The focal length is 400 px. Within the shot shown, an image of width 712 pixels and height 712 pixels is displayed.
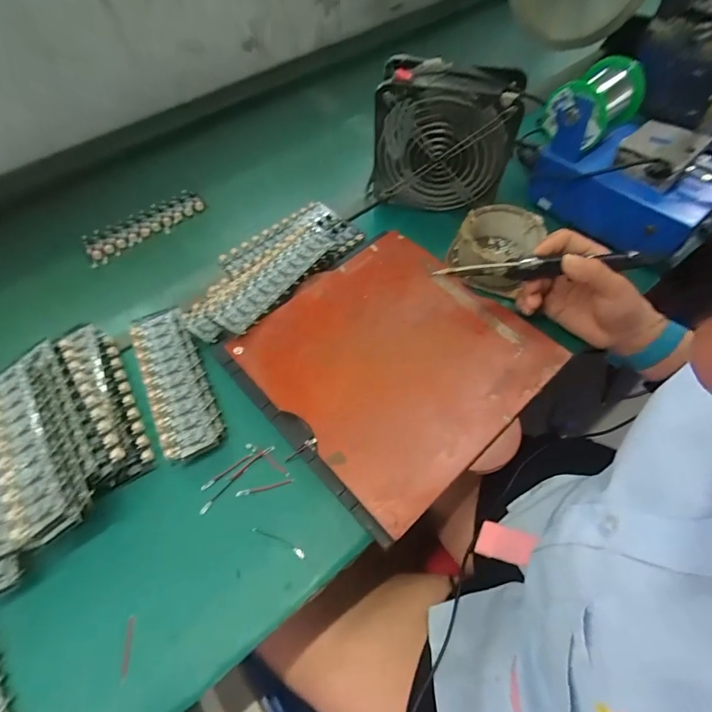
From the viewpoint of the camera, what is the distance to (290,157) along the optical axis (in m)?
0.683

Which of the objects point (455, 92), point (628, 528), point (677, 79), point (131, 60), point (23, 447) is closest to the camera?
point (628, 528)

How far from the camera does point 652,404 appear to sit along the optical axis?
28.9cm

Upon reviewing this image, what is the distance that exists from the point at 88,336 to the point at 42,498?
0.169m

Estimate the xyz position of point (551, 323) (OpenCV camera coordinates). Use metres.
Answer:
(0.204, -0.034, 0.421)

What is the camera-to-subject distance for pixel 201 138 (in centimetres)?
64.3

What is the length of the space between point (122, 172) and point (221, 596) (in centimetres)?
61.3

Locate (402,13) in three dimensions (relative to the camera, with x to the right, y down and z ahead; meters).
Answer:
(0.097, -0.705, 0.829)

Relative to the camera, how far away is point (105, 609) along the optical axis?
0.310m

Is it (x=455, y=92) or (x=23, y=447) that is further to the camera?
(x=455, y=92)

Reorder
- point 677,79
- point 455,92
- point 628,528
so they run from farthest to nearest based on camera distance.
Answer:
point 677,79
point 455,92
point 628,528

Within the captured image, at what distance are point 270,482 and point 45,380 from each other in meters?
0.228

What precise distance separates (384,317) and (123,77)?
2.099 ft

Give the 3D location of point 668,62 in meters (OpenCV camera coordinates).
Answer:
(0.425, -0.399, 0.548)

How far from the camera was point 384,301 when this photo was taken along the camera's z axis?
40.5 centimetres

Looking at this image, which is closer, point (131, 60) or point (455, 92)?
point (455, 92)

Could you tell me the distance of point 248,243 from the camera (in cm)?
46.3

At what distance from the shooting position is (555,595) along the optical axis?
23.9cm

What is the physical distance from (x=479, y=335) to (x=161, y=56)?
0.638 m

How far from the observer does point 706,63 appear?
53.0 cm

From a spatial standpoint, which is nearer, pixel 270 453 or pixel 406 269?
pixel 270 453

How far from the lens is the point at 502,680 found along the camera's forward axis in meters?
0.328

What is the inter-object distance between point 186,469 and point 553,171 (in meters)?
0.509
